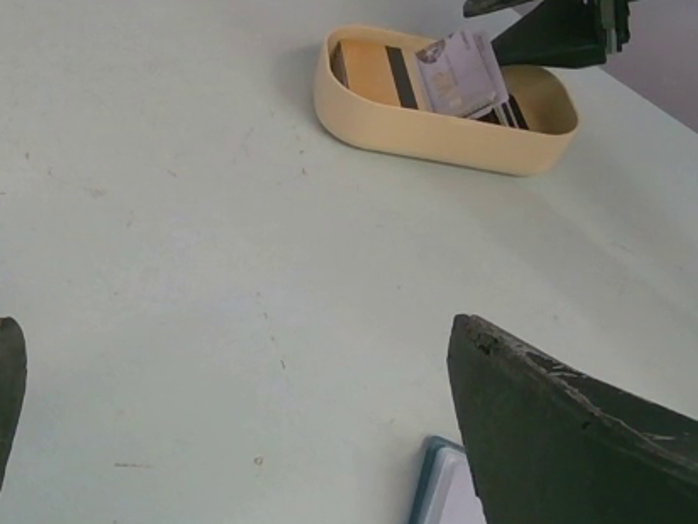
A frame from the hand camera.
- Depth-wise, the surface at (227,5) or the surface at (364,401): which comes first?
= surface at (364,401)
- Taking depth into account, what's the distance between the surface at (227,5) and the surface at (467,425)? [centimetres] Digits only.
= 53.9
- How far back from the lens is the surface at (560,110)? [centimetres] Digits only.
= 57.1
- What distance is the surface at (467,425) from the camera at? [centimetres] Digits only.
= 14.3
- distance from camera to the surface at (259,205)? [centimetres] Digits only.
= 45.0
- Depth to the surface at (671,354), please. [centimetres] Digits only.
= 46.9
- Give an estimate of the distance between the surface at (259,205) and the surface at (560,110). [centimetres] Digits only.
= 25.7
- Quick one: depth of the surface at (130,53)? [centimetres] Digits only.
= 52.1
